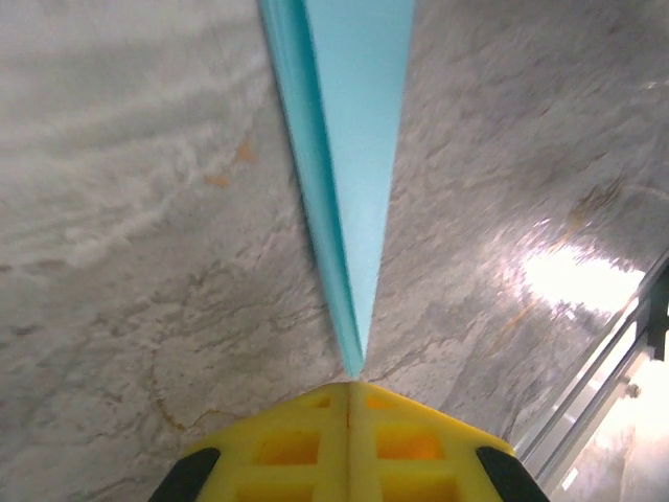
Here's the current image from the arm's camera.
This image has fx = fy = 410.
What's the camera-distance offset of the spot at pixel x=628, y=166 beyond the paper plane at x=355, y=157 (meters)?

~0.097 meters

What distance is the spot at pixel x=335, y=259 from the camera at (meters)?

~0.094 meters

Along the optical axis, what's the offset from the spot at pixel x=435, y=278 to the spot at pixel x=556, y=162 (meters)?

~0.026 meters

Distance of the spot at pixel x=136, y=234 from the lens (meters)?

~0.072 meters

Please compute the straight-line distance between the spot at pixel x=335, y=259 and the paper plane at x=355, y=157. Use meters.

~0.023 meters

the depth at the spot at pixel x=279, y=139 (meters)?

~0.084 meters

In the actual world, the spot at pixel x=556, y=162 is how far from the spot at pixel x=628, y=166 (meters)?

~0.068 meters

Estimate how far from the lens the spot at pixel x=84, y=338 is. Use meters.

~0.071 meters

